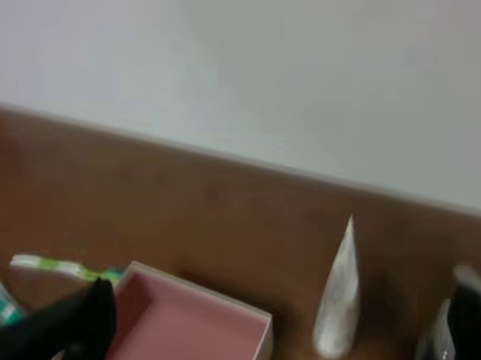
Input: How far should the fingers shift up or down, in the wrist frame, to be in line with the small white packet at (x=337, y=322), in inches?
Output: down: 8.1
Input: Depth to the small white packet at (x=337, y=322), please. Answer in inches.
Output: 13.9
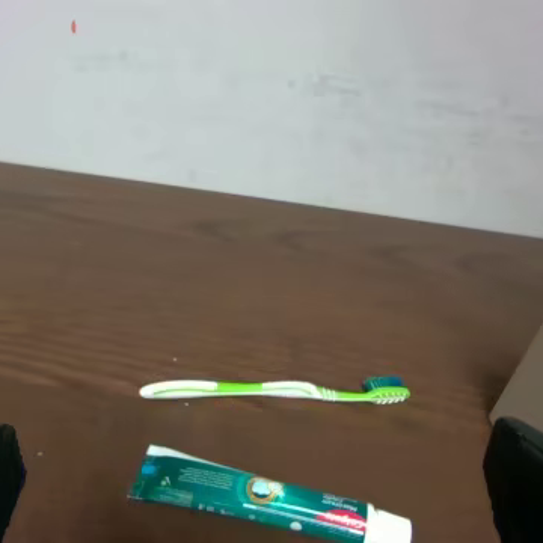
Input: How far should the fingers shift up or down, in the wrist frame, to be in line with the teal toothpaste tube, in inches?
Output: down: 5.6
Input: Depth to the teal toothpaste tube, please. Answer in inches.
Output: 10.2
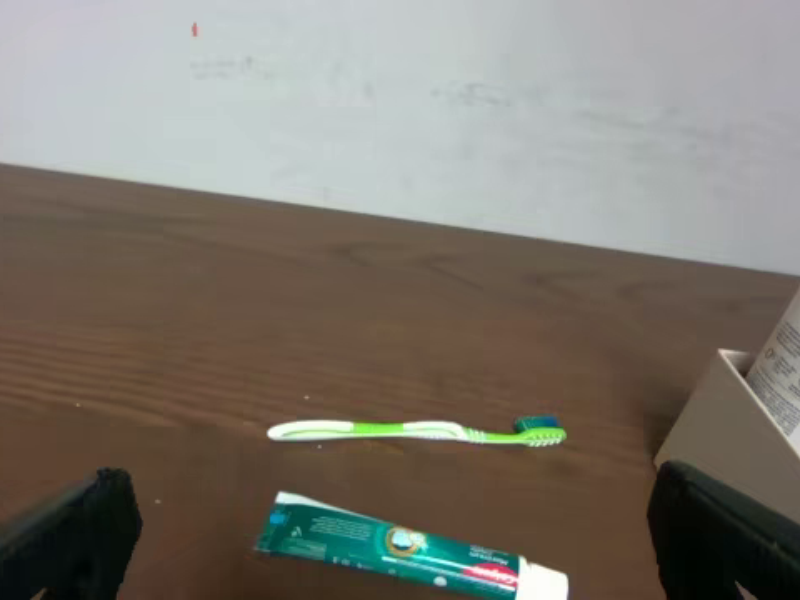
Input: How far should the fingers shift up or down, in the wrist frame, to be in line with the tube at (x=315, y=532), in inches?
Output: down: 5.6
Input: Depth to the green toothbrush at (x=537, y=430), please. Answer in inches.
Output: 13.8
